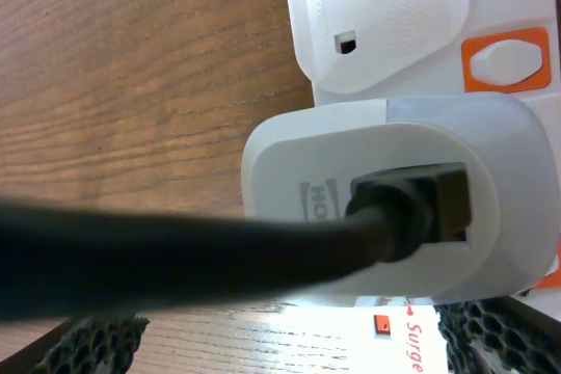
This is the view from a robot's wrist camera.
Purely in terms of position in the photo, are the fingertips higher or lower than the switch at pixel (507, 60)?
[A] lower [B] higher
[A]
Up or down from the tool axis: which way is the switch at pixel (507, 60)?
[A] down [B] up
[B]
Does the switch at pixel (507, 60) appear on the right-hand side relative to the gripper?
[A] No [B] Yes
[B]
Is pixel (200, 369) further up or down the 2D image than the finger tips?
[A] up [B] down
[B]
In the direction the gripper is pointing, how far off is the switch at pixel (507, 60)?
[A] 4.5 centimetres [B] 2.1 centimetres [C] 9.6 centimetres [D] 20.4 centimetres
[B]
